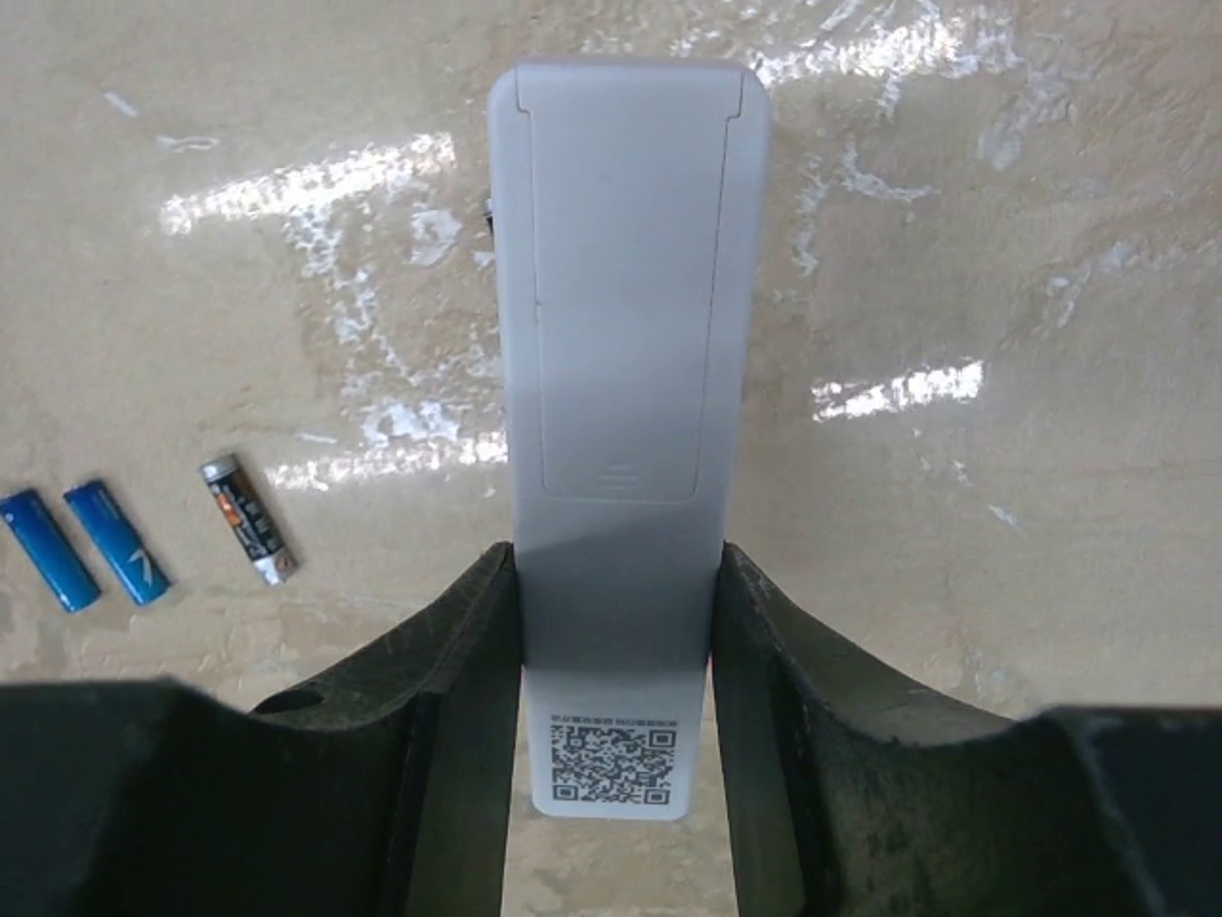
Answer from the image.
Query: How wide do my fingers need to spread to hold the white remote seen at [621, 327] in centimeters?
Result: approximately 3.5 cm
Query: the depth at the dark battery seen at [247, 518] in centimeters?
Result: approximately 22.7 cm
Query: The white remote seen at [621, 327] or the table seen at [993, 230], which one's closer?
Result: the white remote
